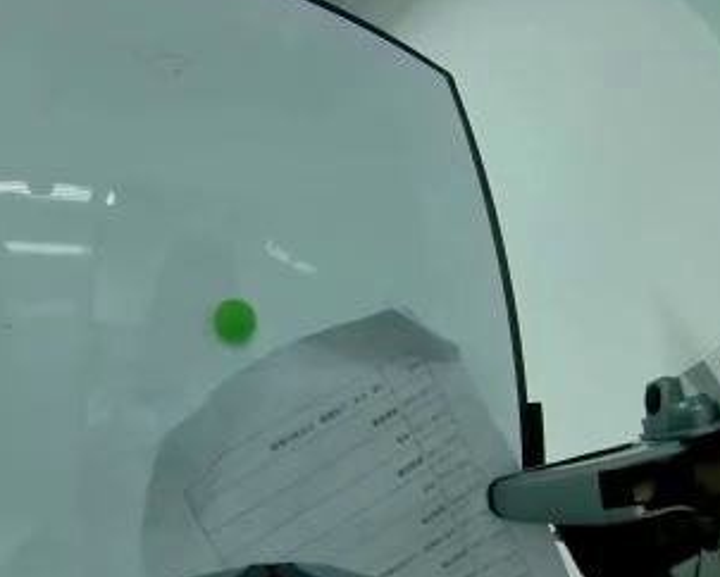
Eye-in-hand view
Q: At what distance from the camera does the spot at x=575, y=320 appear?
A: That's 863 mm.
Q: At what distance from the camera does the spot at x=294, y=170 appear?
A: That's 327 mm.
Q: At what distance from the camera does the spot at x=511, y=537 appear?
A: That's 175 mm.
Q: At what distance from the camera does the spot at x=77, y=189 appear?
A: That's 203 mm.
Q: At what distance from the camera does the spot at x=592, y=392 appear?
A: That's 795 mm.
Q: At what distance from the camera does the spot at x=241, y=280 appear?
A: That's 254 mm.
